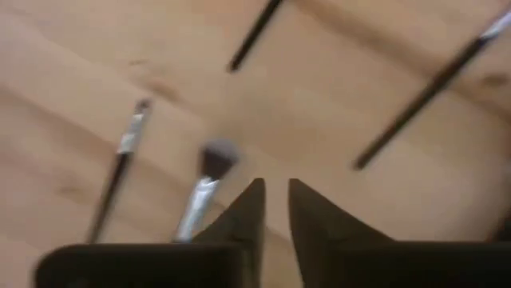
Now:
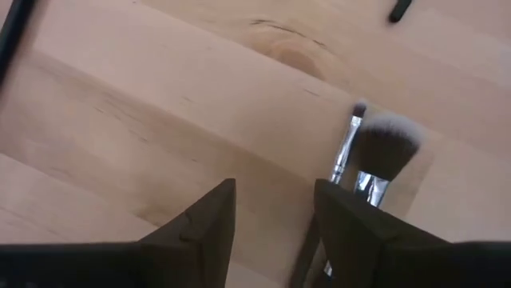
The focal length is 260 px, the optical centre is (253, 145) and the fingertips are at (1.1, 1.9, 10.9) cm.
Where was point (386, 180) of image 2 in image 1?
[217, 179]
